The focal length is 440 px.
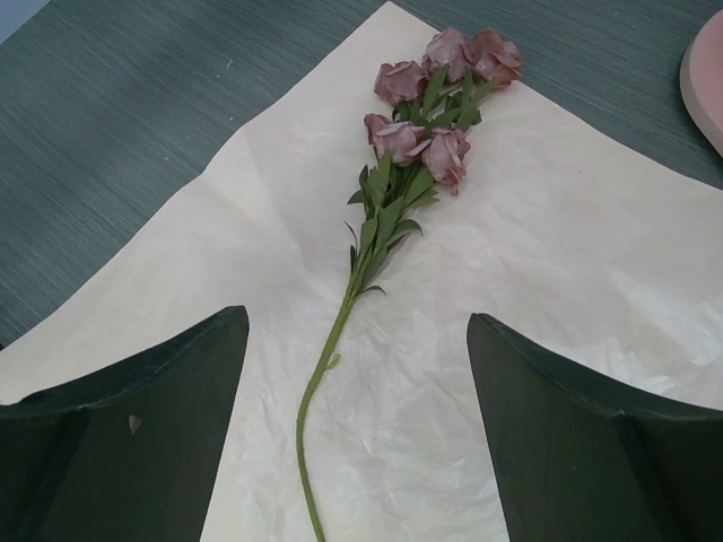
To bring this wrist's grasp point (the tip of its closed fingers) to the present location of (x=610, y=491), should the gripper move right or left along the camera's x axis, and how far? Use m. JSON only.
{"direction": "right", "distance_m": 0.040}

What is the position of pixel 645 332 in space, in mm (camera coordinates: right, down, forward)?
(208, 46, 323)

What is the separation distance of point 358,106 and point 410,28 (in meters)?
0.104

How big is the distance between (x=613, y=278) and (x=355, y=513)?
0.858 feet

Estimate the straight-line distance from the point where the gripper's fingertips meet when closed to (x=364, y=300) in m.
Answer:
0.207

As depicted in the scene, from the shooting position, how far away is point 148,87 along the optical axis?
0.449 m

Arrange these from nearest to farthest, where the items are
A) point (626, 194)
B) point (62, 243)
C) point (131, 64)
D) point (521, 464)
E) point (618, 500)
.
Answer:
point (618, 500)
point (521, 464)
point (626, 194)
point (62, 243)
point (131, 64)

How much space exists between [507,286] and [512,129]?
14.6 cm

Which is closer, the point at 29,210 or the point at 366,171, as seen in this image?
the point at 366,171

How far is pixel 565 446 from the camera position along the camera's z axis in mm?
80

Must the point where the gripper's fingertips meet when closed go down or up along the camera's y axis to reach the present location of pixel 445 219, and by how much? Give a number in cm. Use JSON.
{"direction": "up", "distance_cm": 6.1}

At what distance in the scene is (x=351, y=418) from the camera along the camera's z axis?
330 millimetres

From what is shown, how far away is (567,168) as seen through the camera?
375mm

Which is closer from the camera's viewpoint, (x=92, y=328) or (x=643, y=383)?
(x=643, y=383)

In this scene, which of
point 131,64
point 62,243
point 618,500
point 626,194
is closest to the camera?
point 618,500

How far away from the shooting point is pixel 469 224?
0.368m

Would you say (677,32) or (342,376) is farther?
(677,32)

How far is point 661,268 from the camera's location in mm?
335

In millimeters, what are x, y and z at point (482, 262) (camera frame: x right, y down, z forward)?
(97, -6, 357)

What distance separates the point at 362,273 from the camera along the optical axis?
1.133ft

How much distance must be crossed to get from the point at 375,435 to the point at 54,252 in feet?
1.085

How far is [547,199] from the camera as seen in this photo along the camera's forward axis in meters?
0.368

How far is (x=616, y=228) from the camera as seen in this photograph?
0.353 metres

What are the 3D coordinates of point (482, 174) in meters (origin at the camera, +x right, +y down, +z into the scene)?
(0.104, -0.083, 0.381)

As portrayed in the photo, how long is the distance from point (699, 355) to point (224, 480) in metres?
0.352

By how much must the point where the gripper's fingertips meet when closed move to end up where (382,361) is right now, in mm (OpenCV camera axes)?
(18, 52, 191)

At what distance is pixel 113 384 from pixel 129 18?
540mm
